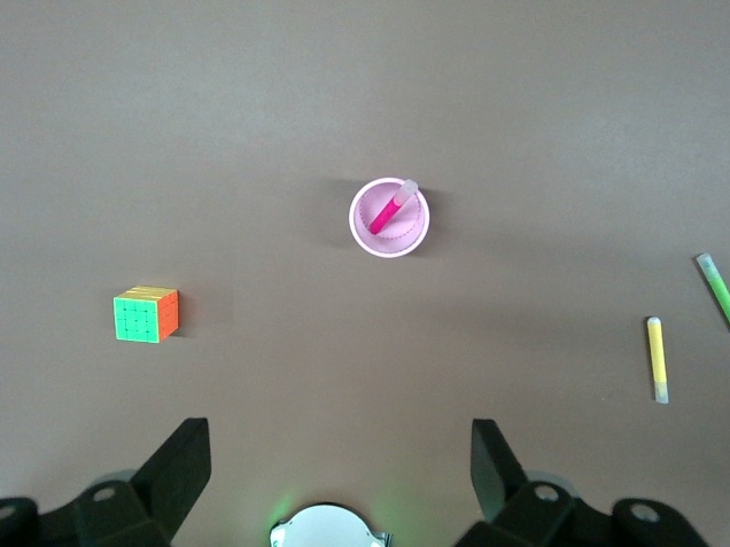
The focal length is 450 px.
Operator: Where along the depth axis is pixel x=541, y=384, counting from the camera in millimeters? No need to be exact.
Robot: 643 mm
Operator: what depth is pixel x=74, y=290 at
Report lengths in millimeters. No need to be exact.
Robot: 648 mm
Operator: Work out how far pixel x=78, y=228 is from the camera's viewpoint. Report lengths in millimeters. No need to be exact.
Robot: 626 mm
Operator: what is distance of pixel x=403, y=478 to the camera
Report lengths in millimeters. No need to be exact.
Robot: 695 mm
Operator: If I'm looking through this camera, how far away is pixel x=101, y=289 in millimeters? No need to be exact.
Robot: 646 mm
